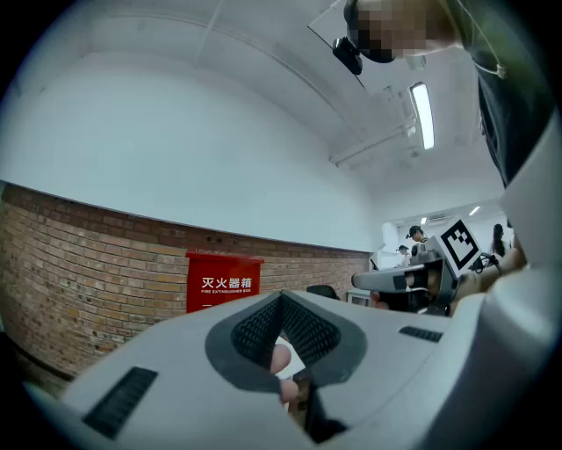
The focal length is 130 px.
depth to the spot at pixel (294, 231): 1221 millimeters
camera range to the red box located at (221, 282): 525 millimeters
camera range to the spot at pixel (212, 152): 842 millimeters
the spot at pixel (256, 111) range from camera: 1176 millimeters
sensor-to-spot at pixel (345, 168) distance: 2299 millimeters
